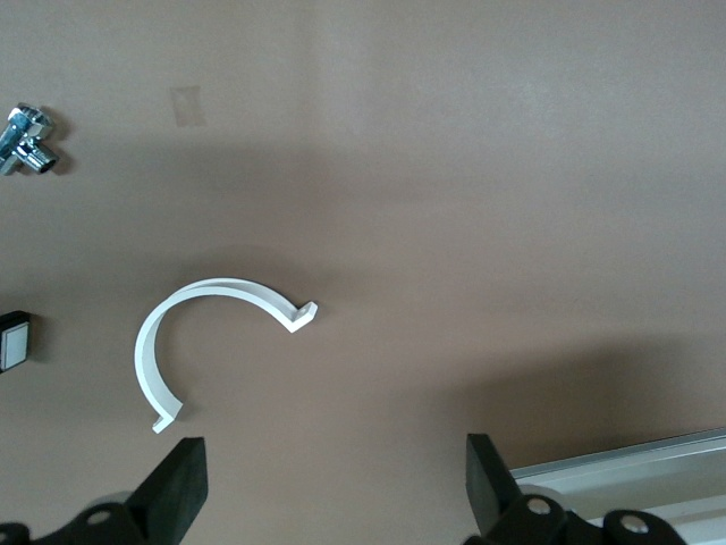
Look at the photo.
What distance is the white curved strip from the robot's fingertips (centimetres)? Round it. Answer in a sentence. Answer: The gap between the jaw tips and the white curved strip is about 24cm.
